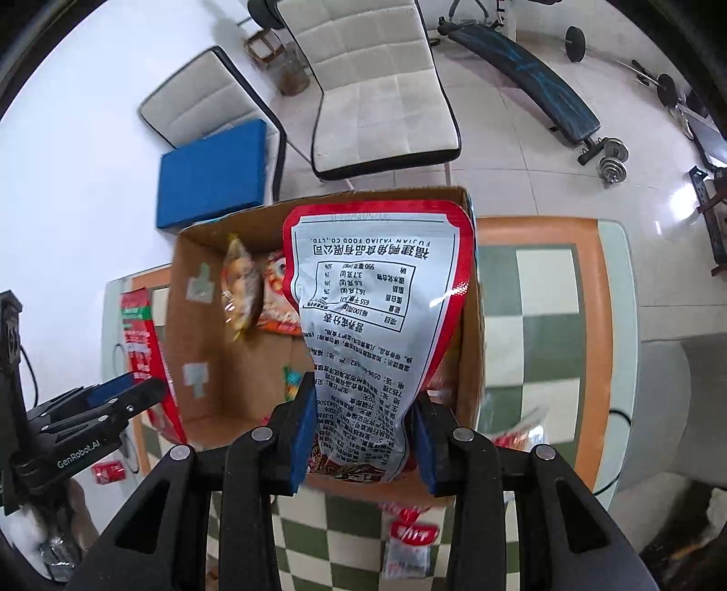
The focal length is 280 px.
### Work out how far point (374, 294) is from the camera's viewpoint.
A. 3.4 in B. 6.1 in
A. 3.4 in

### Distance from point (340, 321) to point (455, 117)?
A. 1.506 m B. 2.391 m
A. 1.506 m

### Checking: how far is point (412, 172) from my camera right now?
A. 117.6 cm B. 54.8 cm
A. 117.6 cm

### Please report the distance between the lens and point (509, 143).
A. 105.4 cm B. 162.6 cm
A. 105.4 cm

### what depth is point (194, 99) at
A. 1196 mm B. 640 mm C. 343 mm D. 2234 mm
B. 640 mm

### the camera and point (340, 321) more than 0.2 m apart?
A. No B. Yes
A. No

